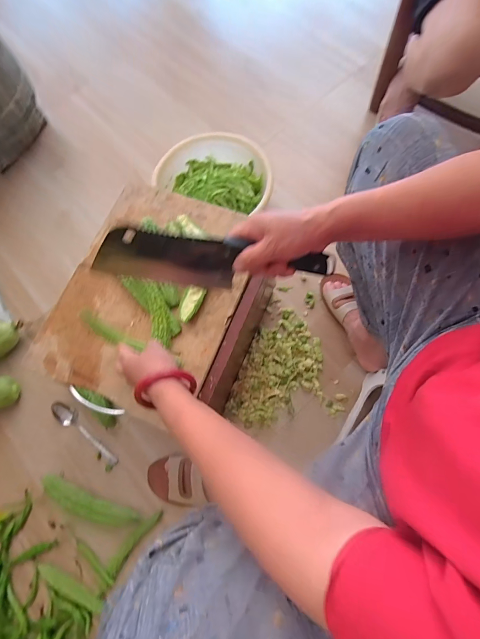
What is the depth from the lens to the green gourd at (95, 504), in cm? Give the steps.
Edge pixels: (43, 479), (138, 522)
True span across the view ≈ 21.7 cm
Apparent span = √((138 - 43)² + (522 - 479)²) = 104 px
Focal length ≈ 320 px
Distance from the camera = focal length × true span / apparent span = 320 × 21.7 / 104 = 66.8 cm
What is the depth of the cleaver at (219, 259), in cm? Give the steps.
Edge pixels: (98, 250), (330, 274)
True span across the view ≈ 28.0 cm
Apparent span = √((330 - 98)² + (274 - 250)²) = 233 px
Distance from the camera = focal length × true span / apparent span = 320 × 28.0 / 233 = 38.5 cm
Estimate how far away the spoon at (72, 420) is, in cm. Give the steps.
Edge pixels: (51, 404), (118, 462)
True span across the view ≈ 19.8 cm
Apparent span = √((118 - 51)² + (462 - 404)²) = 89 px
Distance from the camera = focal length × true span / apparent span = 320 × 19.8 / 89 = 71.2 cm
